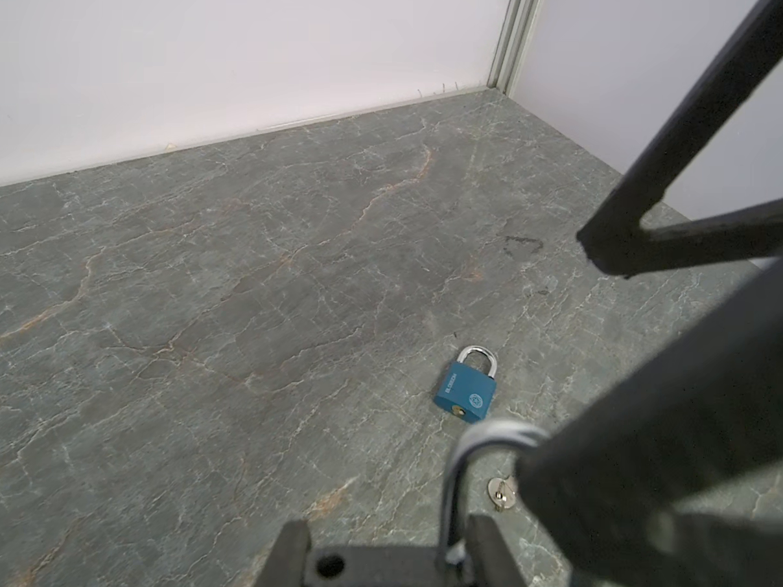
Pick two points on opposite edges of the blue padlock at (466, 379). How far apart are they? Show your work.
Actual size ≈ 3.6 cm
Edge pixels: (448, 370), (493, 393)
Size in pixels = √((493 - 448)² + (393 - 370)²) = 51 px
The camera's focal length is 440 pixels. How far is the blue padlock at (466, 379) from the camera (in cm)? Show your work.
Depth = focal length × actual size / size in pixels = 440 × 3.6 / 51 = 31.1 cm
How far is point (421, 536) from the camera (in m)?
0.27
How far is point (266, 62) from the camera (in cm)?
53.5
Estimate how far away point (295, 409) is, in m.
0.31
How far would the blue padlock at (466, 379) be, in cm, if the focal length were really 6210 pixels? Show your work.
Depth = focal length × actual size / size in pixels = 6210 × 3.6 / 51 = 438.4 cm
